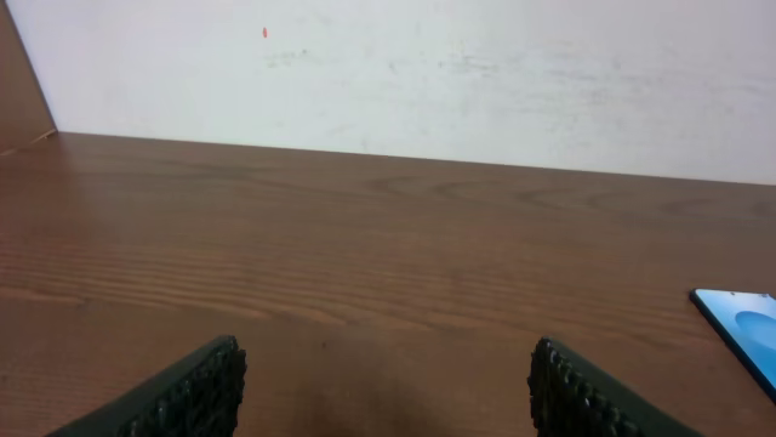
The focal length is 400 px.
Straight-line range from the fingertips to the phone: 15.8 in.
